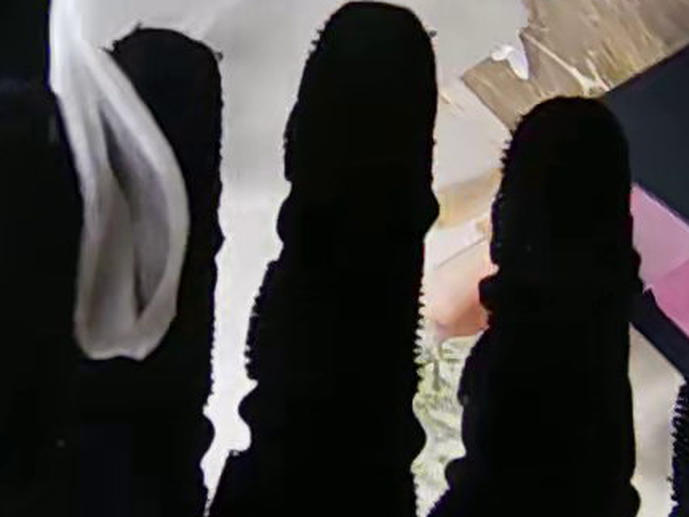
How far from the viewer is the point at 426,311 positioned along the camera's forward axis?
0.790 m

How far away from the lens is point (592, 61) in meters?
0.485

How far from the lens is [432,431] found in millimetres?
728

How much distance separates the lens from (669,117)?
0.332 metres

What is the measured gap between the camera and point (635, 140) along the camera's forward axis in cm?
33.1

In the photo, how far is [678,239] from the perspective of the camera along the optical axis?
0.389 meters

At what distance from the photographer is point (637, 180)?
0.319 metres

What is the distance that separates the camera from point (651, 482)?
0.654m

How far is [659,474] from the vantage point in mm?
654
